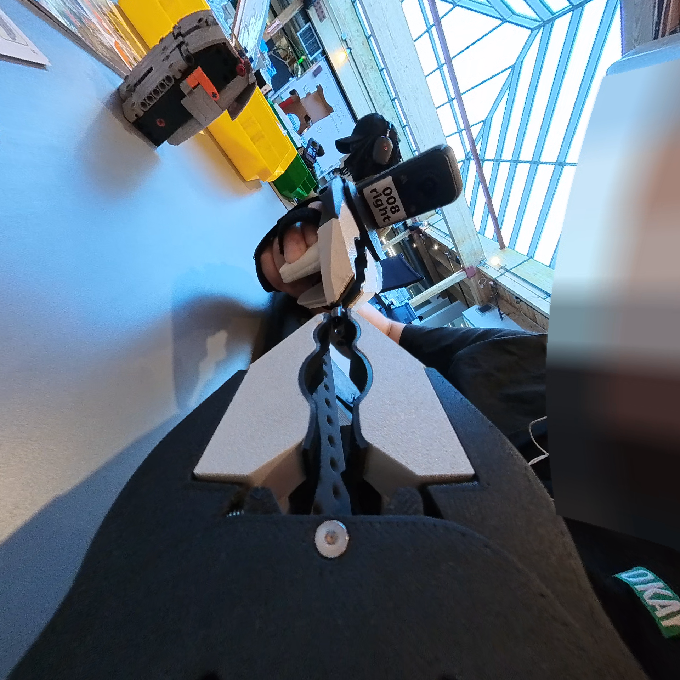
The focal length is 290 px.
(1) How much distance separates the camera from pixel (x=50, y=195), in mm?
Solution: About 146 mm from the camera.
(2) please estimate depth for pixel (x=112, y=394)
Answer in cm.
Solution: It's roughly 12.2 cm from the lens.
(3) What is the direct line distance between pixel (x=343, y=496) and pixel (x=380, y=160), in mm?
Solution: About 1359 mm.
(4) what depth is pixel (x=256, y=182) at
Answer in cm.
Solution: 61.2 cm, roughly.
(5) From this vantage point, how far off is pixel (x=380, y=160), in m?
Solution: Looks like 1.225 m.
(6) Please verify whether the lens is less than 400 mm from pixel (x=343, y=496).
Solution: yes
